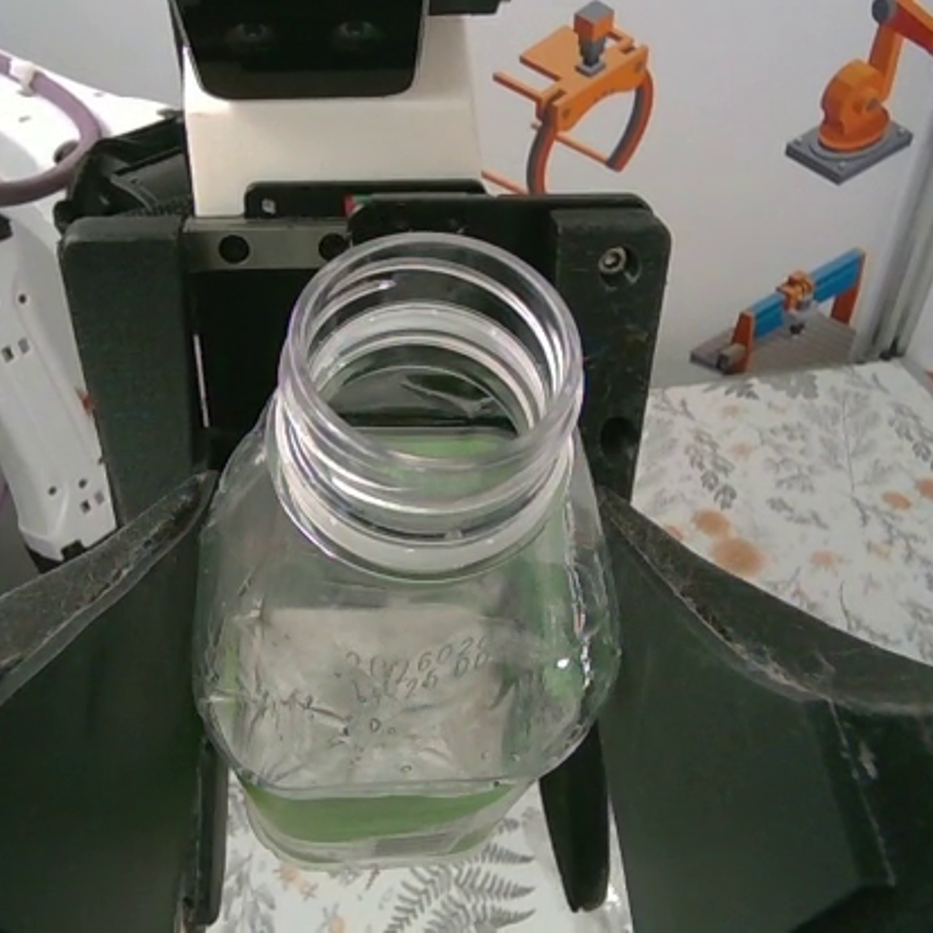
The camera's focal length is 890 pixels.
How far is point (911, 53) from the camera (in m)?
0.796
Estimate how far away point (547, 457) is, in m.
0.118
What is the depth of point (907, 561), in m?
0.704
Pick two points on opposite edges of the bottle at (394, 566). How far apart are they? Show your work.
Real size: about 9.2 cm
Opposite edges: (353, 250), (433, 859)
Size in pixels = sqrt((433 - 353)^2 + (859 - 250)^2) = 614 px
